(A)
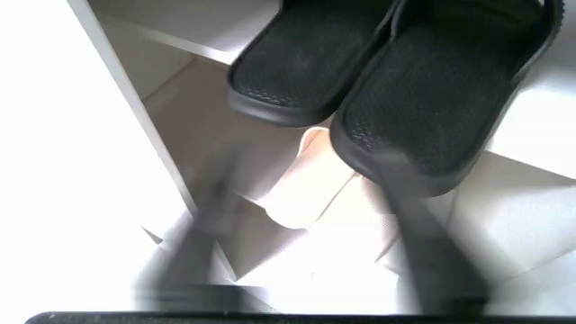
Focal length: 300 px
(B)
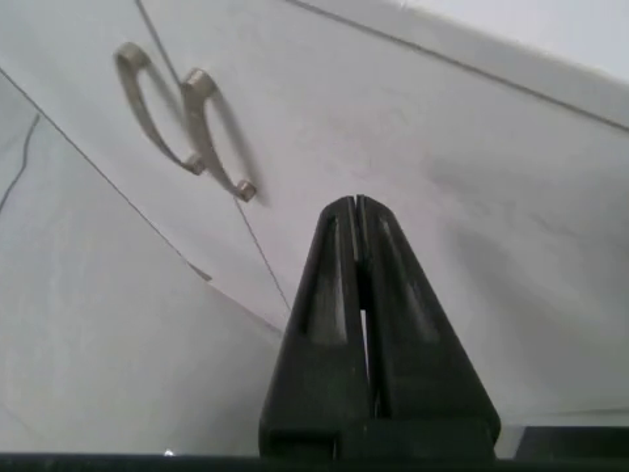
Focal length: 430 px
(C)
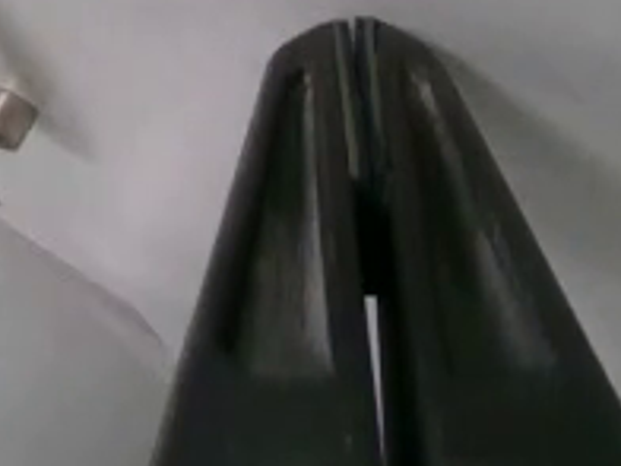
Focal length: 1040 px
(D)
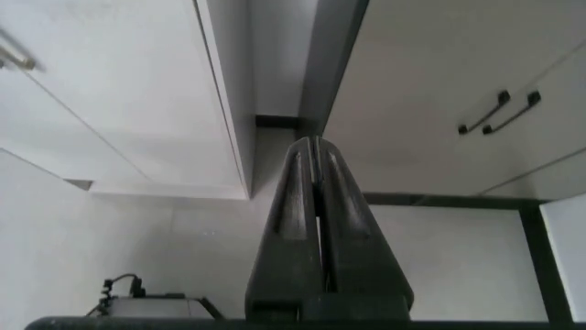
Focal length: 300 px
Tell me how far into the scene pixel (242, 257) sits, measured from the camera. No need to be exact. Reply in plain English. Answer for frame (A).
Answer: About 61 cm.
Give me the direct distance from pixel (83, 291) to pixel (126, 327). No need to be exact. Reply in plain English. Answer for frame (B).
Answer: Looks like 15 cm.
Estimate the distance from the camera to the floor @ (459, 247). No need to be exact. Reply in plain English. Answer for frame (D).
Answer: About 112 cm from the camera.
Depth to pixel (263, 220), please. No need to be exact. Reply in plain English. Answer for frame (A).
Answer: I'd estimate 65 cm.
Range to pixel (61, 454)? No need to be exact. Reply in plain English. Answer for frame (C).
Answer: 90 cm, roughly.
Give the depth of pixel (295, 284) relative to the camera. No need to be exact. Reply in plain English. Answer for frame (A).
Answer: 57 cm from the camera.
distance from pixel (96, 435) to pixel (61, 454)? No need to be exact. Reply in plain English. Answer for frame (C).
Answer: About 3 cm.
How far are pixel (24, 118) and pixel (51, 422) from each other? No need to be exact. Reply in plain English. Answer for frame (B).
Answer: About 88 cm, straight-line.
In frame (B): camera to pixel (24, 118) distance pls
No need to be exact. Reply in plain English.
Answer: 129 cm, roughly.
